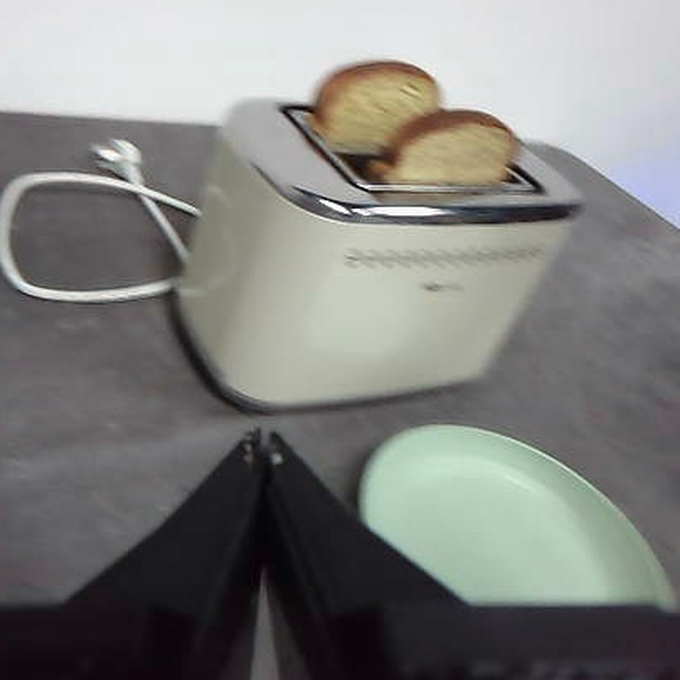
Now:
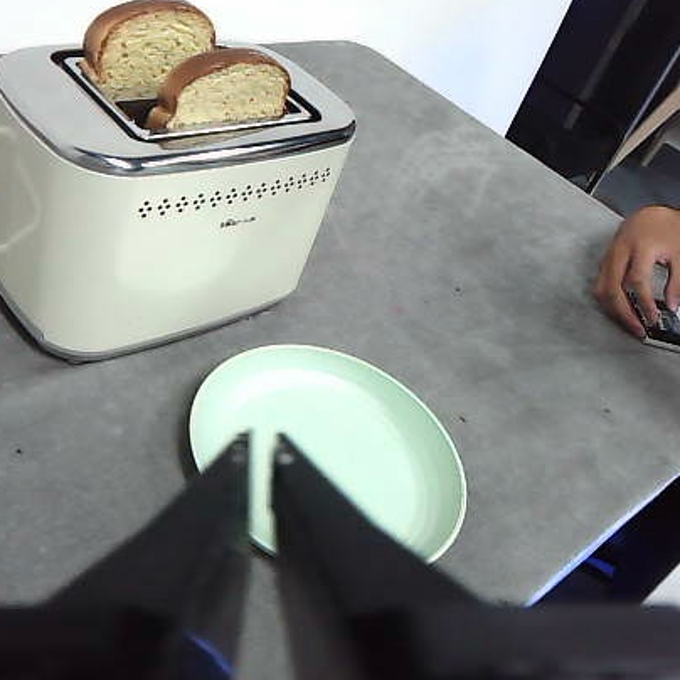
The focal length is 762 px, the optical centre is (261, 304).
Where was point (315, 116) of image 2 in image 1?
[537, 189]
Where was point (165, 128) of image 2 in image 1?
[383, 180]
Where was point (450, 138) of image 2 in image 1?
[654, 248]
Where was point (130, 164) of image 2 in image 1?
[346, 209]
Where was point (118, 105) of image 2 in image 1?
[338, 155]
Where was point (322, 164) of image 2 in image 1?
[537, 240]
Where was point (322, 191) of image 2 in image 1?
[533, 269]
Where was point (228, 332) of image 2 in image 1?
[407, 407]
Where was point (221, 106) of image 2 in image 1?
[442, 166]
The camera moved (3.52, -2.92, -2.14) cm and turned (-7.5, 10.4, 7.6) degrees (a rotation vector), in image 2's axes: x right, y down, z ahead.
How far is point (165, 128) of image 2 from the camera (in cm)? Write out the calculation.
In image 1: (383, 180)
Lens distortion: small
With the camera's turn undone = (383, 180) rotated by (7.5, -10.4, -7.6) degrees = (221, 70)
Shift in y = 70 - 128 = -58 px
Pixels from centre = 70 - 304 = -234 px
Depth = (focal length * move down - pixels from centre * move ahead) / shift = (762 * (-2.92) - (-234) * (-2.14)) / (-58) = (-2225.04 - 500.76) / (-58) = -2725.8 / (-58) = 47.0 cm
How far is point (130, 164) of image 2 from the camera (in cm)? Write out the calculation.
In image 1: (346, 209)
Lens distortion: small
With the camera's turn undone = (346, 209) rotated by (7.5, -10.4, -7.6) degrees = (187, 104)
Shift in y = 104 - 164 = -60 px
Pixels from centre = 104 - 304 = -200 px
Depth = (focal length * move down - pixels from centre * move ahead) / shift = (762 * (-2.92) - (-200) * (-2.14)) / (-60) = (-2225.04 - 428) / (-60) = -2653.04 / (-60) = 44.2 cm
